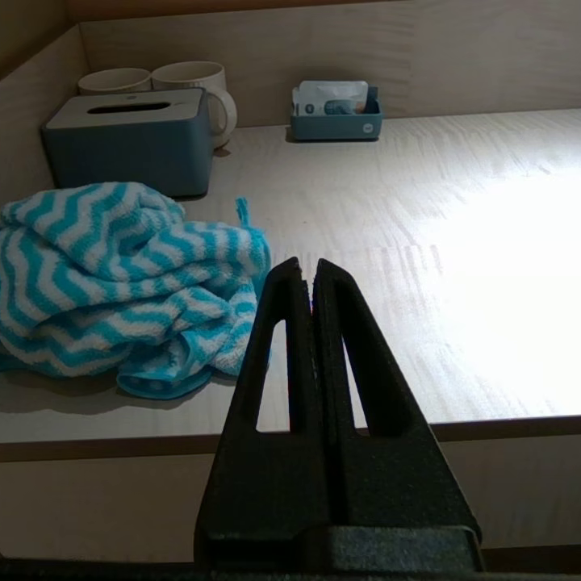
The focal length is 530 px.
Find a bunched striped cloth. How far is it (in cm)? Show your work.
Pixel: (105, 282)
Endpoints: (102, 373), (121, 183)
Size in pixels = sqrt((121 - 102)^2 + (373 - 183)^2) = 191 px
True size: about 12.5 cm
Depth = focal length * true size / size in pixels = 530 * 12.5 / 191 = 34.7 cm
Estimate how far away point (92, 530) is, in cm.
39.1
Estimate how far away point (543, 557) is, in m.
0.42
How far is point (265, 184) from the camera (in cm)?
59.4
